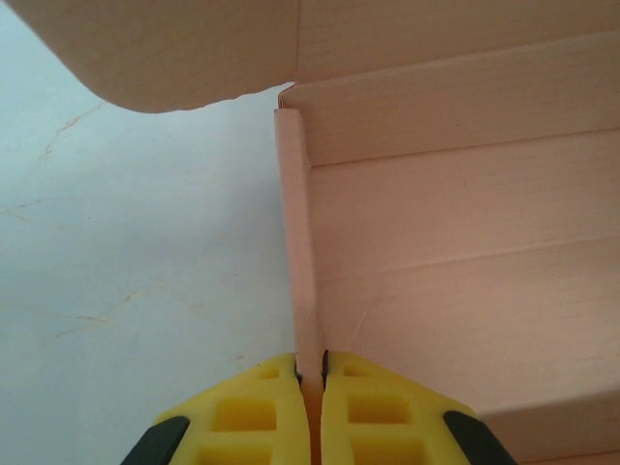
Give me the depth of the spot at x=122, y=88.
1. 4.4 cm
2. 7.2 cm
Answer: 2. 7.2 cm
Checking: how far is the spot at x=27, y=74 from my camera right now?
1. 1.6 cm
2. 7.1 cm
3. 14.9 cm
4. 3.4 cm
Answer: 3. 14.9 cm
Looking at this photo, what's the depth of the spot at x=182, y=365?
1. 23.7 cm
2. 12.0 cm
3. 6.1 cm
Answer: 2. 12.0 cm
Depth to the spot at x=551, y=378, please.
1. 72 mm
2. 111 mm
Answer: 2. 111 mm
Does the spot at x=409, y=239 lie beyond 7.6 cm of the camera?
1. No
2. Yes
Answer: 2. Yes
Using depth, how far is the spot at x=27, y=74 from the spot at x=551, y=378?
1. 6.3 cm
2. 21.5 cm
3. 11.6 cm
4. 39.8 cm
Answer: 2. 21.5 cm
